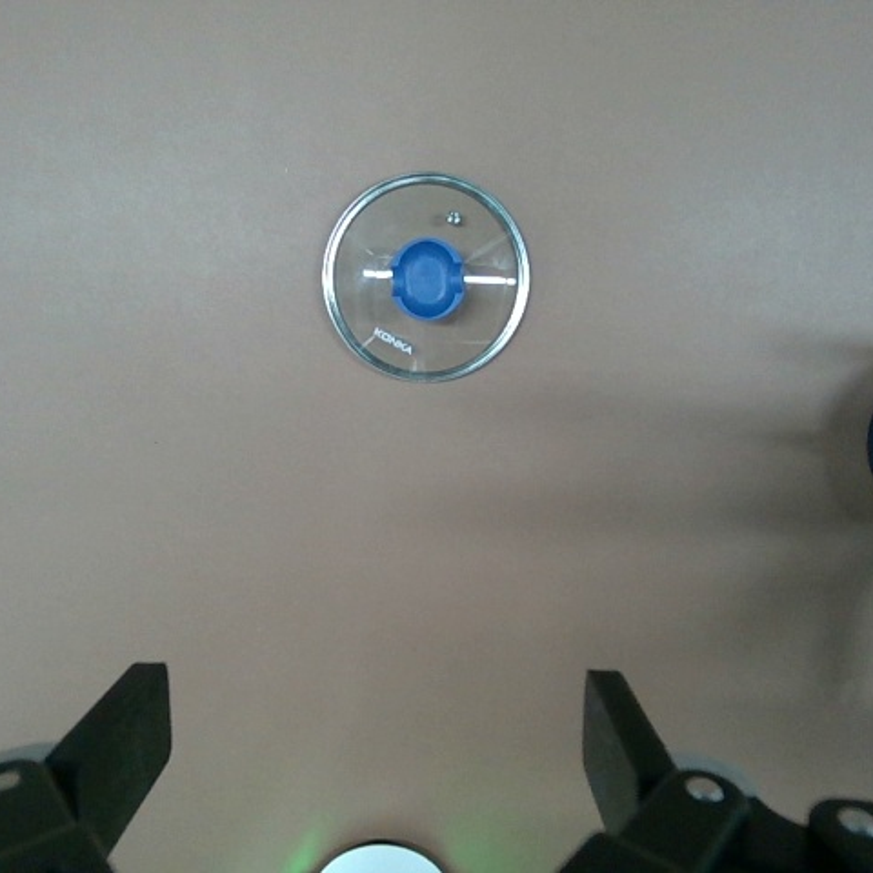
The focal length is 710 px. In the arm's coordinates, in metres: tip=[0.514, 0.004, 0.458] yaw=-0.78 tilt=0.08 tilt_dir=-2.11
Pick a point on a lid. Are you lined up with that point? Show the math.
Lid: at (424, 279)
Going straight down, the gripper lands at: (400, 428)
Gap right in the image ~ 0.023 m
Gap up in the image ~ 0.125 m
Image right, in the arm's axes = (cos(yaw), sin(yaw)) = (cos(-0.78), sin(-0.78)) = (0.711, -0.703)
Image up, in the arm's axes = (-sin(yaw), cos(yaw)) = (0.703, 0.711)
Move = gap right * image right + gap up * image up = 0.023 * (0.711, -0.703) + 0.125 * (0.703, 0.711) = (0.104, 0.073) m
Target = tip + move = (0.514, 0.004) + (0.104, 0.073) = (0.618, 0.077) m
Length of the move = sqrt(0.104**2 + 0.073**2) = 0.127 m
Lined up (within 0.02 m)? 0.127 >= 0.02, so no
